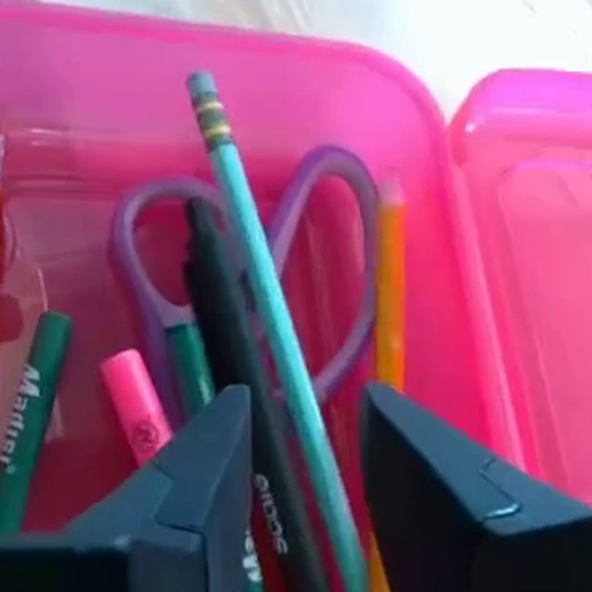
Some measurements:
Question: Left/right offset of the light blue pencil with respect to the end effector? I need it in cm. Round it. Format: JSON Positive means right.
Answer: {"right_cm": -2}

Question: Which horizontal and vertical shift centers the end effector on the black pen? I need it in cm. Round it. Format: JSON Count right and up as positive.
Answer: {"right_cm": -2, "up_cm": 1}

Question: Along the approach vector, what's the offset from the TCP to the light blue pencil? I need it in cm. Round it. Format: JSON
Answer: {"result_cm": 6}

Question: Along the approach axis only, how far from the fingertips to the black pen? I need it in cm. Round it. Format: JSON
Answer: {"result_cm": 4}

